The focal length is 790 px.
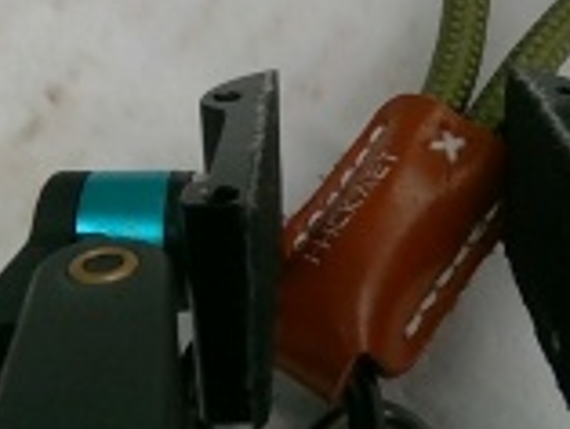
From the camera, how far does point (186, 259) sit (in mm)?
82

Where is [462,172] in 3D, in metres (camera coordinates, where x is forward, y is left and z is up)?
(0.096, -0.022, 0.005)

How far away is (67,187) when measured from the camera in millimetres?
87

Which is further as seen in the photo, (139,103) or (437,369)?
(139,103)

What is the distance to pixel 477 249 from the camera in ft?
0.33

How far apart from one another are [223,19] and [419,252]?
0.06m

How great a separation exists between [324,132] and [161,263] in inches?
2.29

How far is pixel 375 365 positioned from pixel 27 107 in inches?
2.98

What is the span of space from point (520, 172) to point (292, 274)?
30 mm

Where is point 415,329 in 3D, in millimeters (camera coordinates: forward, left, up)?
(95, -16, -14)

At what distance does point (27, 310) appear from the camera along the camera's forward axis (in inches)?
2.65

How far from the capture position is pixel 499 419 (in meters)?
0.11

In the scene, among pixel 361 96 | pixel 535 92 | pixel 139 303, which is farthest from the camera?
pixel 361 96

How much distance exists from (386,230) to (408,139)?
0.46 inches

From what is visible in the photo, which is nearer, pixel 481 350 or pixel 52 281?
pixel 52 281

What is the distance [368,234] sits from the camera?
93 millimetres

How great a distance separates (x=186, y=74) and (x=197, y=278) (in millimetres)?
62

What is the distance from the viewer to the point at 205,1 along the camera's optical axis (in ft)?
0.46

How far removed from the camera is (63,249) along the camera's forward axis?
0.271ft

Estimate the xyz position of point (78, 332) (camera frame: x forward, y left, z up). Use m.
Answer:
(0.064, 0.016, -0.009)

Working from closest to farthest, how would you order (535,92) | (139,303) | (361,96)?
(139,303) → (535,92) → (361,96)

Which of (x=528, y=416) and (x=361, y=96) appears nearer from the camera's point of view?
(x=528, y=416)

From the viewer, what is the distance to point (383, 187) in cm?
9.5
